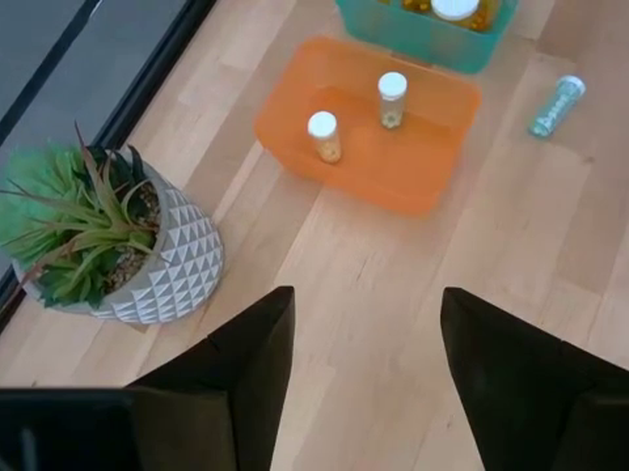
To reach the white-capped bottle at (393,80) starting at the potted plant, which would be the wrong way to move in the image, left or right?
left

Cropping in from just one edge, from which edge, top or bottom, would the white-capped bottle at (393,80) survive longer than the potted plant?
bottom

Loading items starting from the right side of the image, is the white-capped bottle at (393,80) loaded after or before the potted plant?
before

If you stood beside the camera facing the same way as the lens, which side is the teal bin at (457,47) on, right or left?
right

